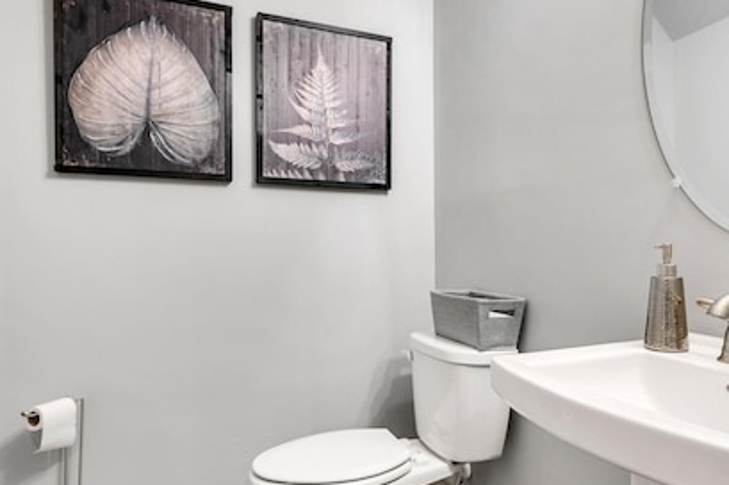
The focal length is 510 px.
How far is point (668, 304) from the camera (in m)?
1.021
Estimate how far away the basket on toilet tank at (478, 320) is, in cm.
156.9
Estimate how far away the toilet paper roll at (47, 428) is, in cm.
147.5
